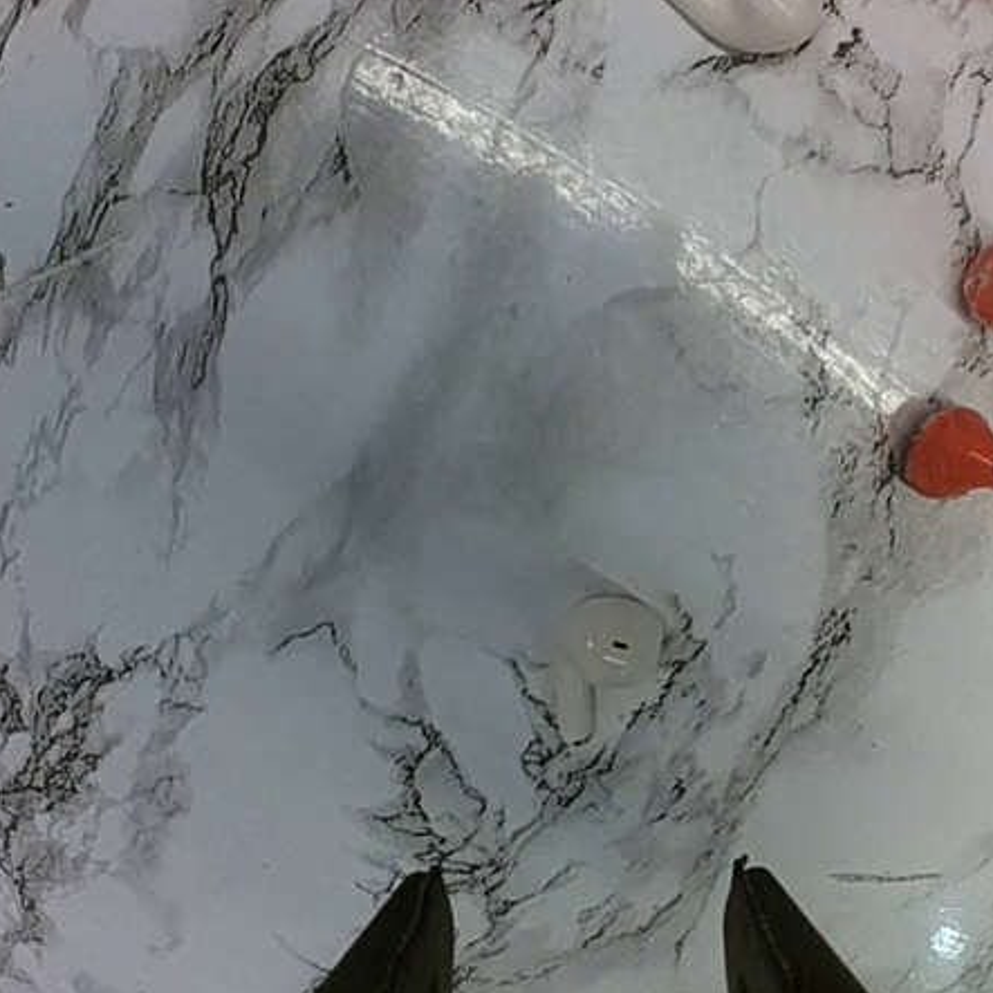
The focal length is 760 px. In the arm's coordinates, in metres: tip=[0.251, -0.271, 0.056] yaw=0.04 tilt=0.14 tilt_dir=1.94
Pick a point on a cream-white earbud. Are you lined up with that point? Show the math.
Cream-white earbud: at (608, 646)
Where the gripper would land: (599, 718)
Offset right in the image ≈ 0.003 m
Offset up in the image ≈ 0.016 m
Image right, in the arm's axes = (cos(yaw), sin(yaw)) = (cos(0.04), sin(0.04)) = (0.999, 0.040)
Image up, in the arm's axes = (-sin(yaw), cos(yaw)) = (-0.040, 0.999)
Move = offset right · image right + offset up · image up = 0.003 · (0.999, 0.040) + 0.016 · (-0.040, 0.999) = (0.002, 0.016) m
Target = tip + move = (0.251, -0.271) + (0.002, 0.016) = (0.253, -0.255) m
Distance to move = √(0.002² + 0.016²) = 0.016 m
Lined up (within 0.02 m)? 0.016 < 0.02, so yes
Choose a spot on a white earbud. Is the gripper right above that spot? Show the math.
White earbud: at (769, 7)
Where the gripper would land: (599, 718)
Offset right in the image ≈ 0.028 m
Offset up in the image ≈ 0.121 m
Image right, in the arm's axes = (cos(yaw), sin(yaw)) = (cos(0.04), sin(0.04)) = (0.999, 0.040)
Image up, in the arm's axes = (-sin(yaw), cos(yaw)) = (-0.040, 0.999)
Move = offset right · image right + offset up · image up = 0.028 · (0.999, 0.040) + 0.121 · (-0.040, 0.999) = (0.023, 0.122) m
Target = tip + move = (0.251, -0.271) + (0.023, 0.122) = (0.274, -0.149) m
Distance to move = √(0.023² + 0.122²) = 0.124 m
Lined up (within 0.02 m)? 0.124 ≥ 0.02, so no
